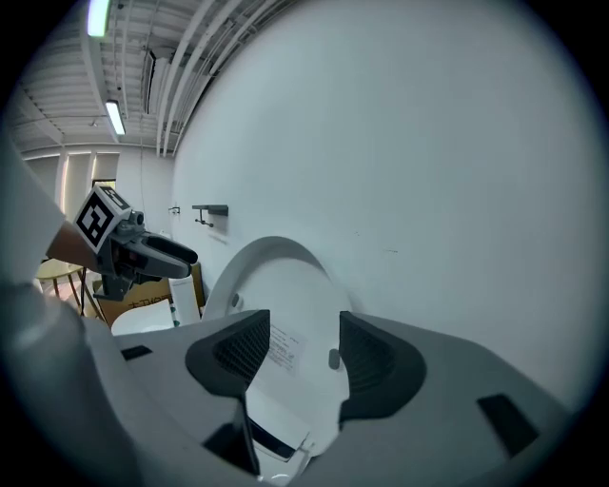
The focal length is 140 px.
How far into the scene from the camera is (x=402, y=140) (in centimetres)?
19.4

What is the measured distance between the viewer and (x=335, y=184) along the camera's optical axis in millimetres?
286

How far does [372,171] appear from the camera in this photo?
237 millimetres

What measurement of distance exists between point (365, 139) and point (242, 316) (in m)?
0.336

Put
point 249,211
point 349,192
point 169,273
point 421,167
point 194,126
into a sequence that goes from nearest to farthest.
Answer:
1. point 169,273
2. point 421,167
3. point 349,192
4. point 249,211
5. point 194,126

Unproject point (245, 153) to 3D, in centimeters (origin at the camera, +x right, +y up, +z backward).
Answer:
(-21.9, 34.2, -49.0)

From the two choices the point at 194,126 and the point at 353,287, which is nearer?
the point at 353,287

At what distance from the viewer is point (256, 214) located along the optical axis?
458mm

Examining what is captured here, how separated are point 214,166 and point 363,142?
0.820m

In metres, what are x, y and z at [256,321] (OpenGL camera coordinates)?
(-0.028, -0.051, -0.081)

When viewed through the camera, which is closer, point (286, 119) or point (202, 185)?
point (286, 119)

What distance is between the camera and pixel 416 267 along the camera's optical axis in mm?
201

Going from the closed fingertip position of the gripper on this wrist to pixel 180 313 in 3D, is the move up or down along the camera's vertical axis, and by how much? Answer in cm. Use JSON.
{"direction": "down", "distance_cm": 34.3}

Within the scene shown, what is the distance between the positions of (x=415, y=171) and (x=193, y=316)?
1087 mm

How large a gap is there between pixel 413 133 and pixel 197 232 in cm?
127.9

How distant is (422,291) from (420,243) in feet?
0.272

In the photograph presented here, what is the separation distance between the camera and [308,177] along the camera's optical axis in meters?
0.325

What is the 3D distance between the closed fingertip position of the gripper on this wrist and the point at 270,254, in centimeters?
19.9

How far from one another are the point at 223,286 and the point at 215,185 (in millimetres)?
614

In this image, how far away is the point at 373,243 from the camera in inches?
9.70

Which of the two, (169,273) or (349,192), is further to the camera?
(349,192)

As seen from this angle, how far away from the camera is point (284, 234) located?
38.4cm

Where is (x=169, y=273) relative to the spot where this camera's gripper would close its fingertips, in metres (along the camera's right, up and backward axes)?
(-0.183, 0.006, -0.055)

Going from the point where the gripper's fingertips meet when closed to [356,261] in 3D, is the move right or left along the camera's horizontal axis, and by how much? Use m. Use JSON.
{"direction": "right", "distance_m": 0.113}

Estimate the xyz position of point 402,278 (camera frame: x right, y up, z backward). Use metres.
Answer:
(0.175, -0.065, -0.215)

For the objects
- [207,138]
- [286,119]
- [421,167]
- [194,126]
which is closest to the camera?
[421,167]

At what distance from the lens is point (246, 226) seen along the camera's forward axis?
49.7 centimetres
